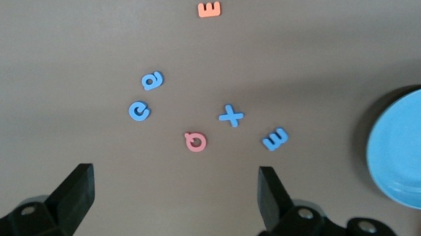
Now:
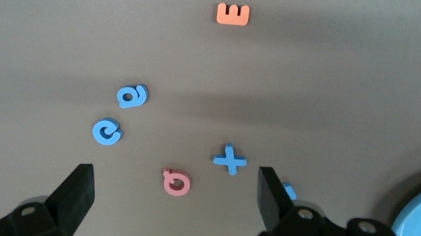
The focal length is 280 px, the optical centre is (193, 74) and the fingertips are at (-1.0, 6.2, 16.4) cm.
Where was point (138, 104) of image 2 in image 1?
[158, 85]
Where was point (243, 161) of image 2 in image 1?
[240, 114]
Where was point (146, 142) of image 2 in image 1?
[168, 113]
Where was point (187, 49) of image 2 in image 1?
[183, 39]
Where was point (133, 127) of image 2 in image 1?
[157, 103]
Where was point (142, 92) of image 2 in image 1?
[158, 76]
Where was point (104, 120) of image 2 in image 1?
[136, 102]
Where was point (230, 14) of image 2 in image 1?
[207, 10]
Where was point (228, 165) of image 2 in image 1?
[230, 119]
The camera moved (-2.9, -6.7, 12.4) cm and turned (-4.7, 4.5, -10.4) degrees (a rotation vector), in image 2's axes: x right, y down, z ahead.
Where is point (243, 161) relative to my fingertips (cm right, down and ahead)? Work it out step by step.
In image 1: (240, 114)
Lens distortion: small
Without the rotation = (240, 114) rotated by (4.7, -4.5, 10.4) degrees = (212, 96)
Parallax in y = 96 - 161 = -65 px
Pixels from centre = 96 - 74 = 22 px
Depth = (focal length · move down - pixels from centre · move ahead) / parallax = (280 · (-6.7) - 22 · 12.4) / (-65) = (-1876 - 272.8) / (-65) = -2148.8 / (-65) = 33.1 cm
Right of the camera ≈ 5.8 cm
Down from the camera ≈ 10.4 cm
From the fingertips = (right, down, depth) - fingertips = (5.8, 10.4, 33.1) - (-1.0, 6.2, 16.4) = (6.8, 4.2, 16.7) cm
Between the fingers? no
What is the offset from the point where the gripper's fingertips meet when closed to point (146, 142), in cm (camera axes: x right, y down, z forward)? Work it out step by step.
In image 1: (168, 113)
Lens distortion: small
Without the rotation = (168, 113) rotated by (4.7, -4.5, 10.4) degrees = (141, 83)
Parallax in y = 83 - 142 = -59 px
Pixels from centre = 83 - 74 = 9 px
Depth = (focal length · move down - pixels from centre · move ahead) / parallax = (280 · (-6.7) - 9 · 12.4) / (-59) = (-1876 - 111.6) / (-59) = -1987.6 / (-59) = 33.7 cm
Right of the camera = (x - centre x) · depth / focal length = (146 - 193) · 33.7 / 280 = -5.7 cm
Down from the camera = (y - centre y) · depth / focal length = (142 - 74) · 33.7 / 280 = 8.2 cm
From the fingertips = (right, down, depth) - fingertips = (-5.7, 8.2, 33.7) - (-1.0, 6.2, 16.4) = (-4.7, 2.0, 17.3) cm
Between the fingers? no
